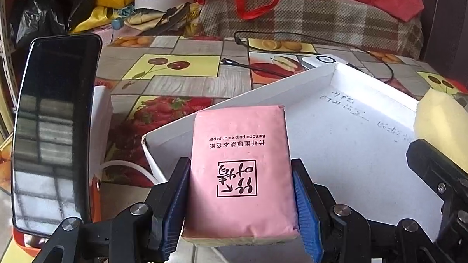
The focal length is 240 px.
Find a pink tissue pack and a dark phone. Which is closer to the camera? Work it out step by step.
Pink tissue pack: pixel (242, 169), depth ~ 10.1 cm
Dark phone: pixel (55, 134), depth ~ 13.4 cm
Depths: 10.1 < 13.4
Closer: pink tissue pack
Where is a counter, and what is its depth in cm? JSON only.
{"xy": [164, 72], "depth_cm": 38.6}
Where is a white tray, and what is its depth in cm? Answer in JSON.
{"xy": [358, 149], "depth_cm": 23.4}
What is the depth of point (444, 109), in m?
0.099
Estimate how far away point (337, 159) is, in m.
0.221
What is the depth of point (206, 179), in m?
0.098
